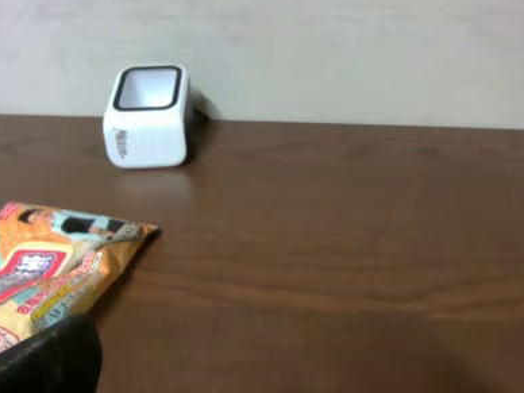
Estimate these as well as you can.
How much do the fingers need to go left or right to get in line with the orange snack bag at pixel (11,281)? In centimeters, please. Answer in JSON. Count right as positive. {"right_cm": -21.4}
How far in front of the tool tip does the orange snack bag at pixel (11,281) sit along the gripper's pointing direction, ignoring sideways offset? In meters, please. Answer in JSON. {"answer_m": 0.176}
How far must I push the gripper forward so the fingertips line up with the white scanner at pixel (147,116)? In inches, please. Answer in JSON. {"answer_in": 15.2}
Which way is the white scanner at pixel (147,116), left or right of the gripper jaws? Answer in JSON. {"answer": "left"}
